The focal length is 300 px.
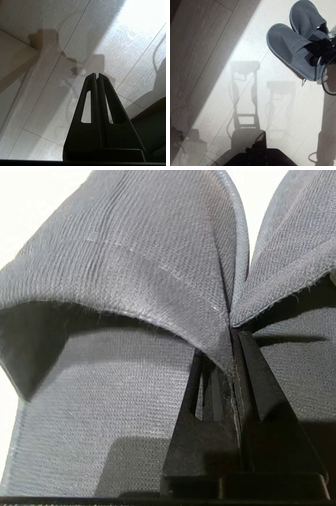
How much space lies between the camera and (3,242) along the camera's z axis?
20.6 centimetres

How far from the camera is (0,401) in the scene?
0.628ft

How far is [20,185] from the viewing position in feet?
0.684

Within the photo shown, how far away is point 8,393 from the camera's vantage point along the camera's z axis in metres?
0.191

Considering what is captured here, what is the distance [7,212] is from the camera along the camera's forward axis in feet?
0.685

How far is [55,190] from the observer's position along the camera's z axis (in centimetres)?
20.1
